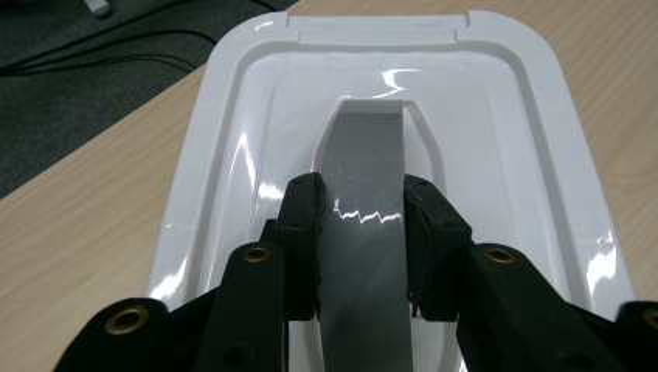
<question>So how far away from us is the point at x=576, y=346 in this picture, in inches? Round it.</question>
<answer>2 in.</answer>
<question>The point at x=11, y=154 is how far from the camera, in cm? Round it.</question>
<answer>107 cm.</answer>
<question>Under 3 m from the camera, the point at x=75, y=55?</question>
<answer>Yes.</answer>
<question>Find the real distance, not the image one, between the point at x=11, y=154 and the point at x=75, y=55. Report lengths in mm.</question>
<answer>421 mm.</answer>
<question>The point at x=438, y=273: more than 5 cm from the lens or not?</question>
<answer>Yes.</answer>
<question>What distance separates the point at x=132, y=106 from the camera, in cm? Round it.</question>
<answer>112 cm.</answer>
